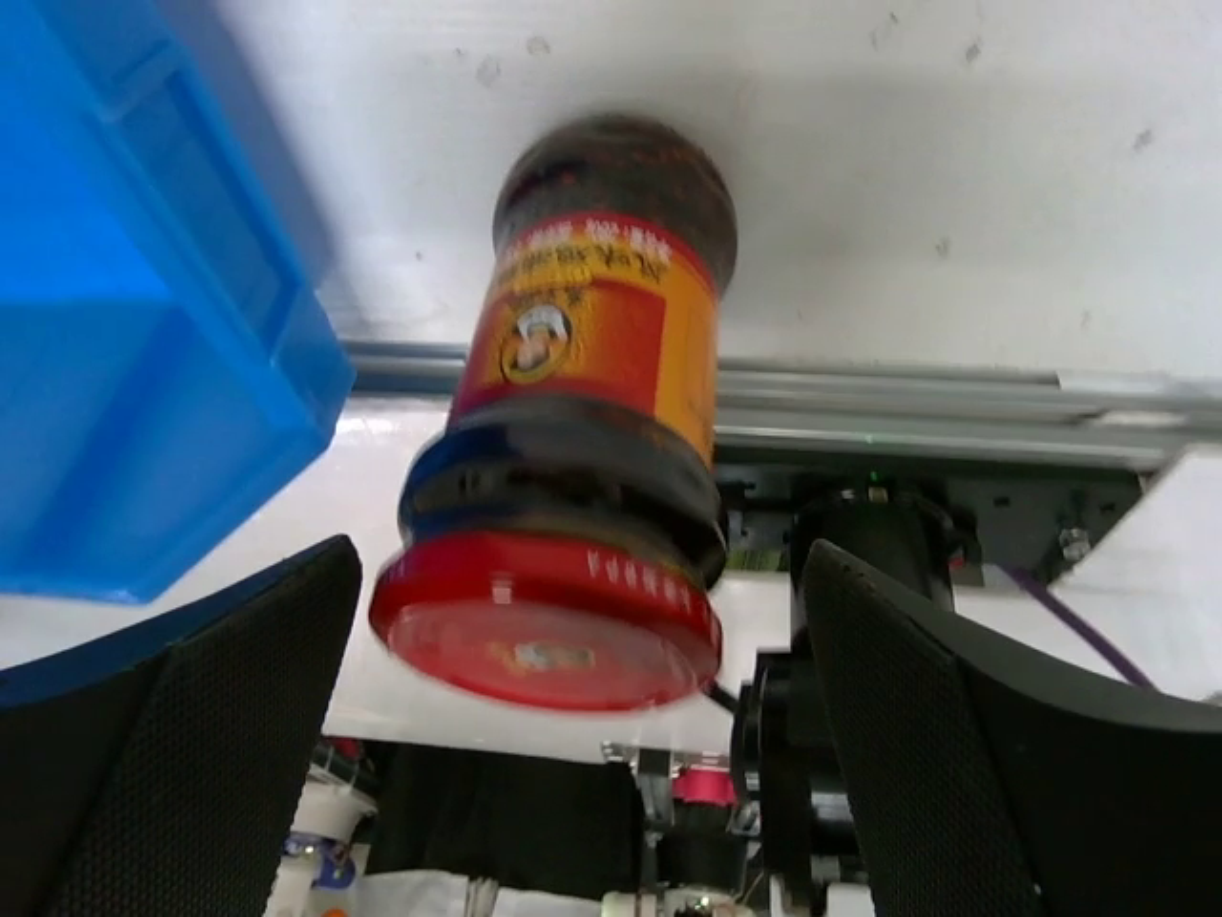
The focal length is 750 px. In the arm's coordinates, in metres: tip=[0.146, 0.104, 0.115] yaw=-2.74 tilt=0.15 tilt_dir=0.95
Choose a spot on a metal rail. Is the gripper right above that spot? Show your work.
Metal rail: at (917, 409)
Where the gripper would land: (579, 553)
Gap right in the picture ~ 0.105 m
Gap up in the picture ~ -0.080 m (measured parallel to the ground, though from here the point appears above the landing spot)
Picture right, in the arm's axes = (cos(yaw), sin(yaw)) = (cos(-2.74), sin(-2.74)) = (-0.920, -0.391)
Picture up, in the arm's axes = (-sin(yaw), cos(yaw)) = (0.391, -0.920)
Move = gap right * picture right + gap up * picture up = 0.105 * (-0.920, -0.391) + (-0.080) * (0.391, -0.920) = (-0.128, 0.033) m
Goal = tip + move = (0.146, 0.104) + (-0.128, 0.033) = (0.018, 0.137) m
Length of the move = sqrt((-0.128)**2 + 0.033**2) = 0.132 m
Lined up (within 0.02 m)? 0.132 >= 0.02, so no
